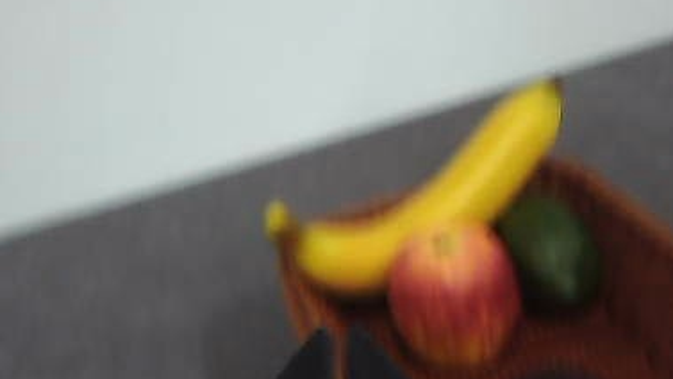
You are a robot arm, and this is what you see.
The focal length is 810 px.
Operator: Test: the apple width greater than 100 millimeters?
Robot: no
